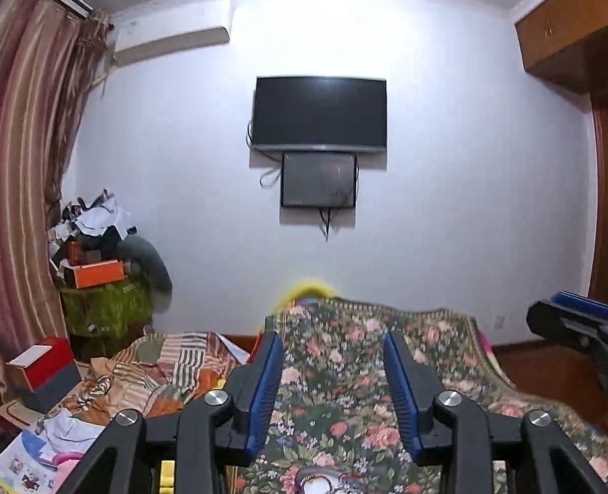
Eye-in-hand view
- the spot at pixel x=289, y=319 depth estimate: 0.92 m.
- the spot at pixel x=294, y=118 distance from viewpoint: 1.58 m.
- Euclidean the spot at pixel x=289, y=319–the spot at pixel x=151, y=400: 0.50 m.
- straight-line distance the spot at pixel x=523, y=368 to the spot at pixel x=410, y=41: 2.27 m.
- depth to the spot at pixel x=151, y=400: 0.74 m.
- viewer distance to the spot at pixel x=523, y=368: 1.53 m.
